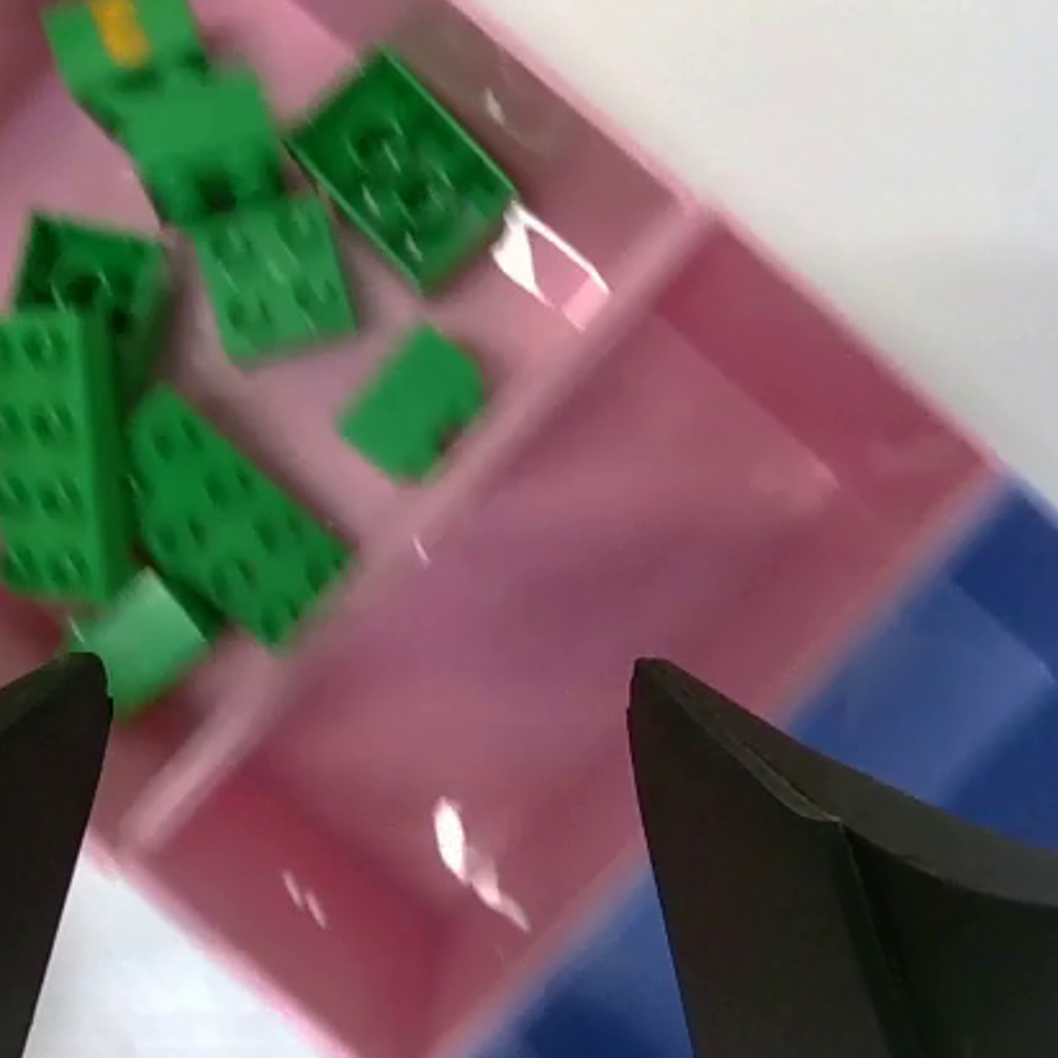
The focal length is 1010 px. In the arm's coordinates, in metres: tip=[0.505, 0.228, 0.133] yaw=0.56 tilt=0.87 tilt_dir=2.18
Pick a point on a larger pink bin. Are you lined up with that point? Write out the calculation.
Larger pink bin: at (389, 815)
Where the gripper would land if it went straight down: (407, 628)
Offset right in the picture ≈ -0.005 m
Offset up in the picture ≈ -0.048 m
Picture right, in the arm's axes = (cos(yaw), sin(yaw)) = (cos(0.56), sin(0.56)) = (0.847, 0.531)
Picture up, in the arm's axes = (-sin(yaw), cos(yaw)) = (-0.531, 0.847)
Move = offset right * picture right + offset up * picture up = -0.005 * (0.847, 0.531) + (-0.048) * (-0.531, 0.847) = (0.021, -0.043) m
Goal = tip + move = (0.505, 0.228) + (0.021, -0.043) = (0.526, 0.185) m
Length of the move = sqrt(0.021^2 + (-0.043)^2) = 0.048 m
Lined up (within 0.02 m)? 0.048 >= 0.02, so no
